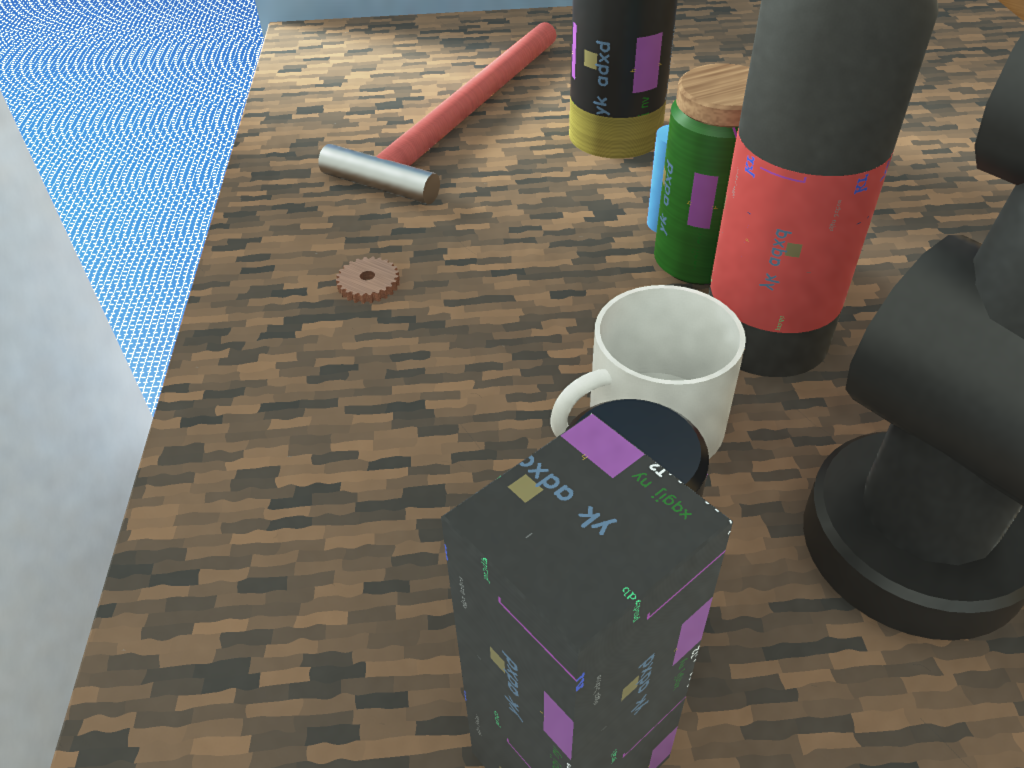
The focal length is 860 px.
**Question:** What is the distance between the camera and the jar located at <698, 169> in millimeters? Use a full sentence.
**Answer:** Seen from the camera, the jar located at <698, 169> lies at a depth of 582 mm.

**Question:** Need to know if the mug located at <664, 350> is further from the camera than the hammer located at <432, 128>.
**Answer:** nope

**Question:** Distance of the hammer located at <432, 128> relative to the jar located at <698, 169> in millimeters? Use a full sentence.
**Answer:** The 3D distance between the jar located at <698, 169> and the hammer located at <432, 128> comes to 300 mm.

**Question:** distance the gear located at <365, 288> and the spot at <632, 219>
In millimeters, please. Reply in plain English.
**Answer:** Straight-line distance, the gear located at <365, 288> to the spot at <632, 219>: 231 mm.

